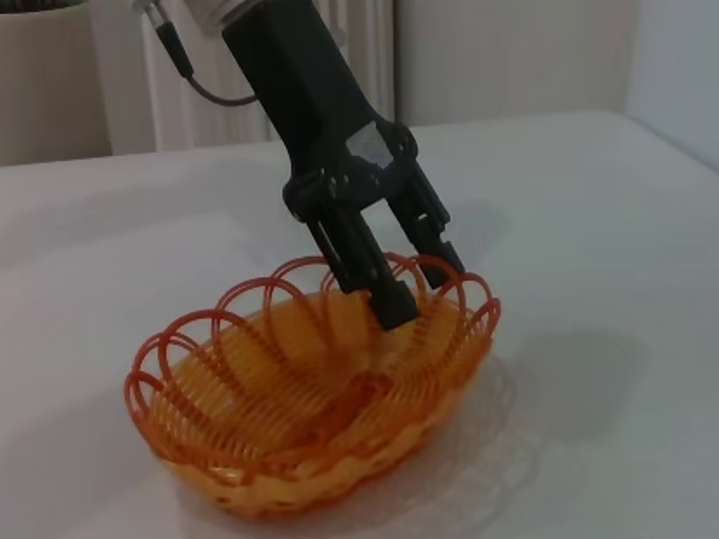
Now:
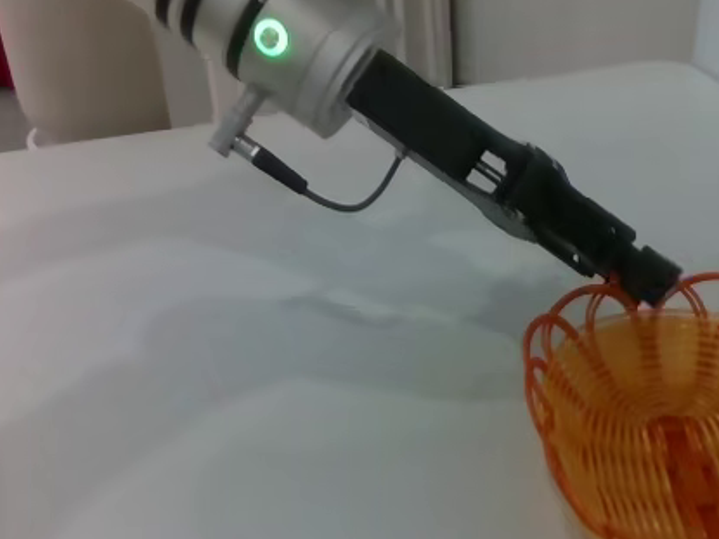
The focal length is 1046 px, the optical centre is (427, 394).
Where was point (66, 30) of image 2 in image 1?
[9, 63]
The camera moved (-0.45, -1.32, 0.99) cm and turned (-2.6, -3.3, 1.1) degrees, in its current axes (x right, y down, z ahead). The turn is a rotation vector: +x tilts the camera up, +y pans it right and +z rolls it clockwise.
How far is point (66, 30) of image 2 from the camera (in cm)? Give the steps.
Same point in image 1: (9, 63)
Lens distortion: small
With the camera's turn undone = (9, 63) rotated by (2.6, 3.3, -1.1) degrees = (65, 25)
Shift in y = 25 − 30 = -5 px, too small to triangulate
Estimated depth ≈ 186.3 cm
